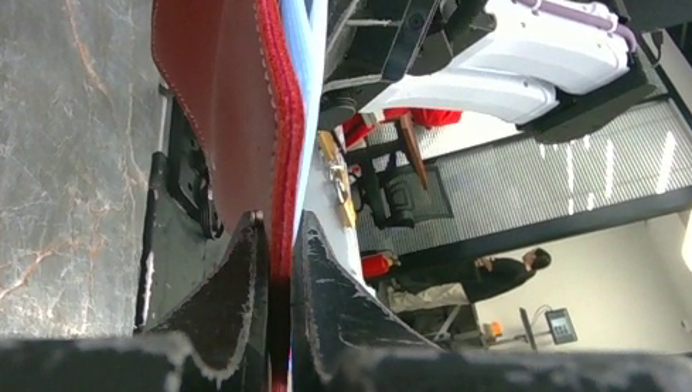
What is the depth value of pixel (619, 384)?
around 0.03 m
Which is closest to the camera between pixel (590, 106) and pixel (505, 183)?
pixel (590, 106)
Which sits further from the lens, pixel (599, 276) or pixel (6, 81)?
pixel (599, 276)
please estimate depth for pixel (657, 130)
around 4.61 m
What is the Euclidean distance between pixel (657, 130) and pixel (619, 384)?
around 5.12 m
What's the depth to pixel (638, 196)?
around 4.50 m
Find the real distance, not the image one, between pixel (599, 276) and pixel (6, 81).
around 4.57 m
